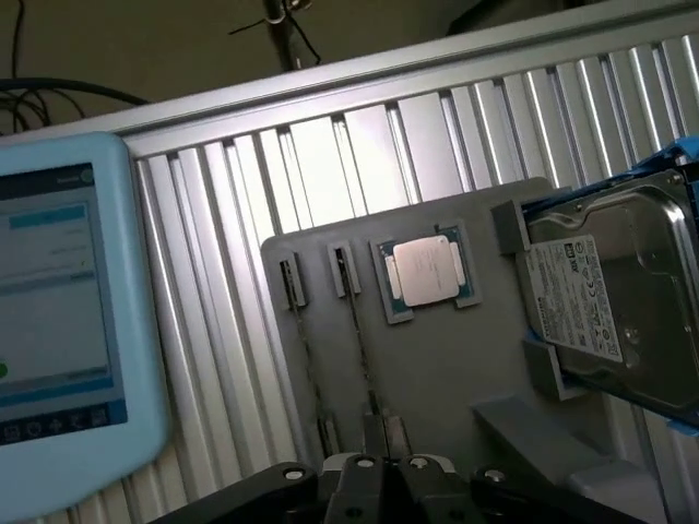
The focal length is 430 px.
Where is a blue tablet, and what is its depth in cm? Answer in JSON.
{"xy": [83, 414], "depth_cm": 26.1}
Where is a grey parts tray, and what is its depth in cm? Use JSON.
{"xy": [445, 359], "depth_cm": 29.3}
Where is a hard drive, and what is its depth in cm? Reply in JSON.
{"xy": [607, 270], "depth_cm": 19.4}
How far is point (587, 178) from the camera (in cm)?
30.8
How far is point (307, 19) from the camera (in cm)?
117.4
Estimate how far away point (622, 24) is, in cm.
31.6
